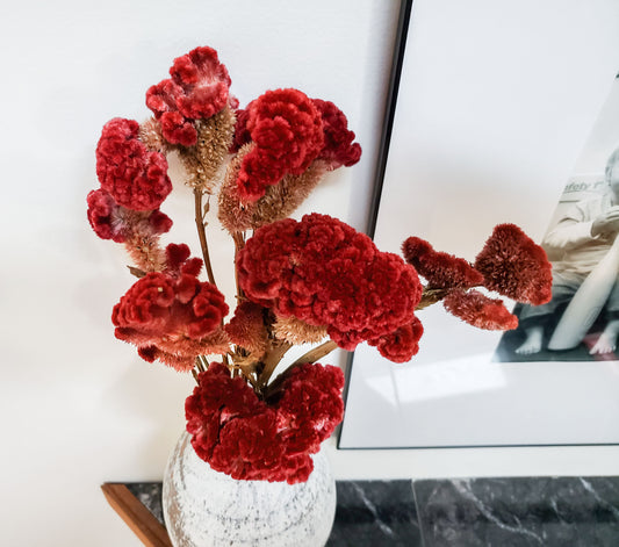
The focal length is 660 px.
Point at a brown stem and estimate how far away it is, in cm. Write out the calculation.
Location: (202, 234)
Opposite edges: (195, 188), (215, 286)
Apparent size = sqrt((215 - 195)^2 + (286 - 188)^2) = 100 px
True size: about 8.0 cm
Depth = focal length * true size / apparent size = 660 * 8.0 / 100 = 52.8 cm
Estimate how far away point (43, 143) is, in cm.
60.3
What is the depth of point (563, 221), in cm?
68.6
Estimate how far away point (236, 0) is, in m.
0.552
